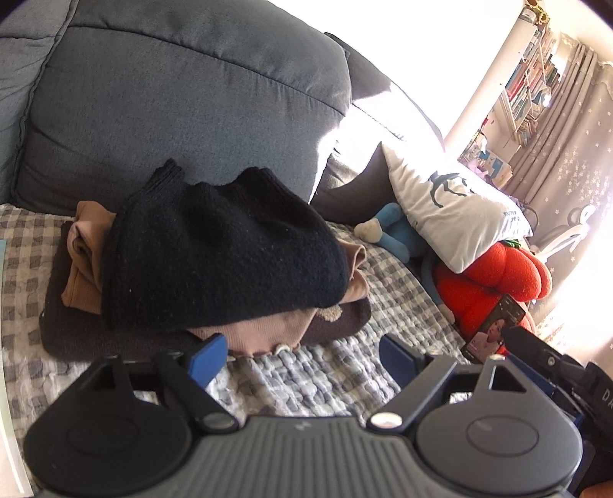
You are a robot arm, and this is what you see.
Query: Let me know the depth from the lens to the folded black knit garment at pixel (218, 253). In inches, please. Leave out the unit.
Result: 8.4
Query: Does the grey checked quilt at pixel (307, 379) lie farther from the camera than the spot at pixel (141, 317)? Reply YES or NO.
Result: YES
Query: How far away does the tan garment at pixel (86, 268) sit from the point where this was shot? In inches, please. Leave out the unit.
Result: 7.3
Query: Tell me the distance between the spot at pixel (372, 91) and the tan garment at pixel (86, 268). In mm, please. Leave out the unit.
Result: 698
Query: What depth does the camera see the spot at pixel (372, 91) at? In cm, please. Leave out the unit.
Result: 59.6
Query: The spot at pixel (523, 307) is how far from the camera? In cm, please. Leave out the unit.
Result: 51.4
